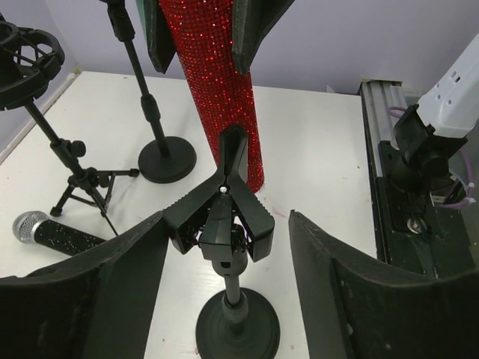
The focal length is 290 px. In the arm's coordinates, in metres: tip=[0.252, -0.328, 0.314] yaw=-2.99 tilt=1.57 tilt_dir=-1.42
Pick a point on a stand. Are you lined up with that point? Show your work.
Stand: pixel (167, 158)
Going straight down, the gripper lands at: (228, 219)
Gap right in the image ≈ -0.143 m
Gap up in the image ≈ 0.304 m
Image right, in the arm's axes = (cos(yaw), sin(yaw)) = (cos(-2.99), sin(-2.99)) = (-0.989, -0.151)
Image up, in the arm's axes = (-sin(yaw), cos(yaw)) = (0.151, -0.989)
Move = gap right * image right + gap up * image up = -0.143 * (-0.989, -0.151) + 0.304 * (0.151, -0.989) = (0.187, -0.279) m
New position = tip + move = (0.252, -0.328) + (0.187, -0.279) = (0.439, -0.607) m
Distance to move = sqrt(0.187^2 + (-0.279)^2) = 0.336 m
Lined up (within 0.02 m)? 0.336 >= 0.02, so no
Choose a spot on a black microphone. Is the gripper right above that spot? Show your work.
Black microphone: pixel (34, 227)
Going straight down, the gripper lands at: (228, 219)
Gap right in the image ≈ -0.315 m
Gap up in the image ≈ 0.146 m (as if seen from straight overhead; perspective puts the point's pixel below the landing spot)
Image right, in the arm's axes = (cos(yaw), sin(yaw)) = (cos(-2.99), sin(-2.99)) = (-0.989, -0.151)
Image up, in the arm's axes = (-sin(yaw), cos(yaw)) = (0.151, -0.989)
Move = gap right * image right + gap up * image up = -0.315 * (-0.989, -0.151) + 0.146 * (0.151, -0.989) = (0.334, -0.097) m
New position = tip + move = (0.252, -0.328) + (0.334, -0.097) = (0.586, -0.425) m
Distance to move = sqrt(0.334^2 + (-0.097)^2) = 0.348 m
Lined up (within 0.02 m)? 0.348 >= 0.02, so no
